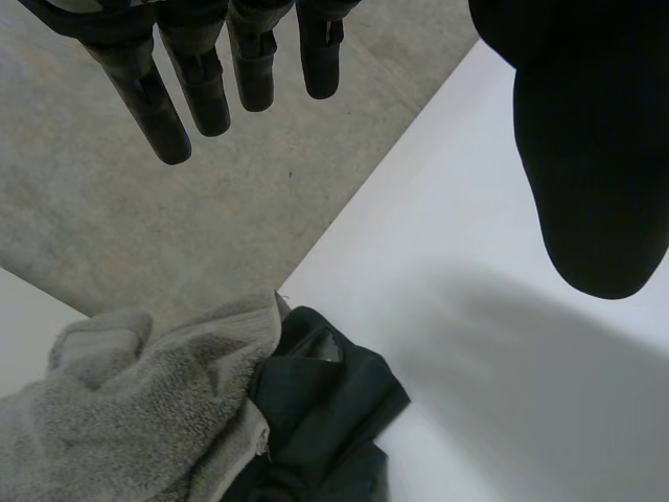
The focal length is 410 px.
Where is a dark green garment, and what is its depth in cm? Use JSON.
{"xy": [315, 413], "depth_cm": 27.1}
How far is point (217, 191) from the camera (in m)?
0.620
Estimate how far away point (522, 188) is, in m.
0.306
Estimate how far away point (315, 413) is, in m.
0.271
